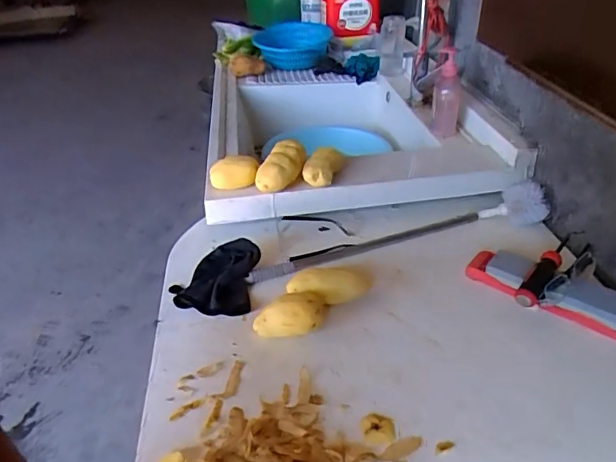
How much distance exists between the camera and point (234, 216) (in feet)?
2.96

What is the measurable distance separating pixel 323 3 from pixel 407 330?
135.4 centimetres

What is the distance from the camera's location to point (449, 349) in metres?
0.67

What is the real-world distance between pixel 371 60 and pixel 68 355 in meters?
1.47

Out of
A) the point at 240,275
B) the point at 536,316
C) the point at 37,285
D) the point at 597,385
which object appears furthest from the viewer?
the point at 37,285

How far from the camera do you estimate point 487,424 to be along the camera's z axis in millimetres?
574

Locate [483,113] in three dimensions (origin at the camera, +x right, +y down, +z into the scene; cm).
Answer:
(38.7, -26.0, 106.7)

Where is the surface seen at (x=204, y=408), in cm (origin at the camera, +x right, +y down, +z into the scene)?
(-13.0, 22.3, 61.7)

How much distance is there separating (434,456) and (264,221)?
1.649ft

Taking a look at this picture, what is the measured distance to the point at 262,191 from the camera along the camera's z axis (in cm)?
86.6

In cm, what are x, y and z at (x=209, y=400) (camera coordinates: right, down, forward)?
(-12.5, 21.6, 62.6)

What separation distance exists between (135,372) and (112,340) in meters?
0.17

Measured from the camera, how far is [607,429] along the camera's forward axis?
0.56 meters

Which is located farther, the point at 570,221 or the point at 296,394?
the point at 570,221

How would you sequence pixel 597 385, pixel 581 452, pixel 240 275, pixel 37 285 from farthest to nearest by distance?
pixel 37 285 → pixel 240 275 → pixel 597 385 → pixel 581 452

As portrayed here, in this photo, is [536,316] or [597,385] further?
[536,316]

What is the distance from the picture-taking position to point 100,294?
209.2 centimetres

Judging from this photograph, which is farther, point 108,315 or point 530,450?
point 108,315

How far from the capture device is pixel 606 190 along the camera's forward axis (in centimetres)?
74.6

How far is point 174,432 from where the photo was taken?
0.59 m

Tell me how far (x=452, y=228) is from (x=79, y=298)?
5.716 feet

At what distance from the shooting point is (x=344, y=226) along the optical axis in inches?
37.16

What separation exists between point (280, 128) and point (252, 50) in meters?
0.25
